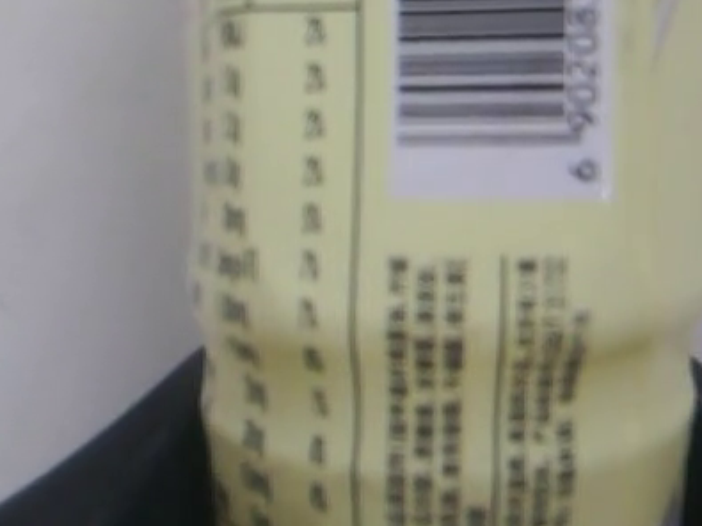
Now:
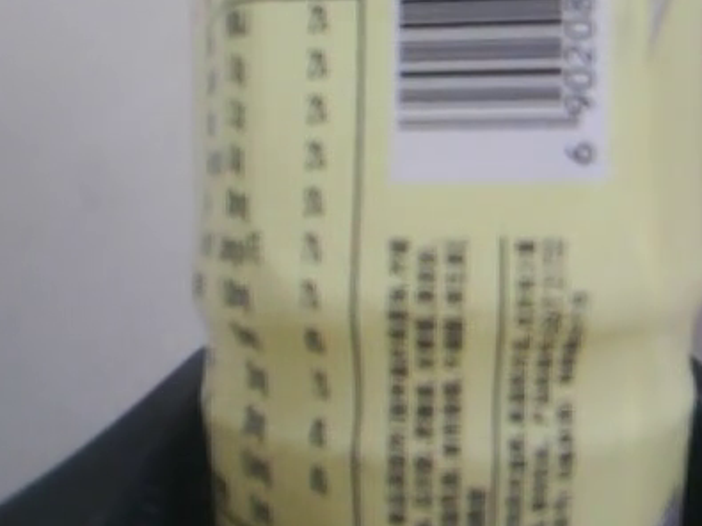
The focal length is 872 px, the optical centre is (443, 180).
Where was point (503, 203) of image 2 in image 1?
moved
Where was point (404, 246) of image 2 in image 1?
moved
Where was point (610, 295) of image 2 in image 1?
moved
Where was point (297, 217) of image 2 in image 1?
moved
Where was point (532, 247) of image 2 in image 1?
moved
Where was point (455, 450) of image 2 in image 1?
moved
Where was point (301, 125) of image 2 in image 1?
moved
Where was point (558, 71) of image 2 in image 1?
moved
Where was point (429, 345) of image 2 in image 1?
moved
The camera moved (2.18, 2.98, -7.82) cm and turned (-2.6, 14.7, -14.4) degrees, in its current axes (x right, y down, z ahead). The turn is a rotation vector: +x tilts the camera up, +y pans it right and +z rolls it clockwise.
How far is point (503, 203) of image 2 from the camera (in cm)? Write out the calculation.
In image 1: it moved, so can't triangulate
Depth by eye: about 7.2 cm
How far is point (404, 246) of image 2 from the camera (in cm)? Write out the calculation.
In image 1: it moved, so can't triangulate
Depth by eye: about 7.2 cm
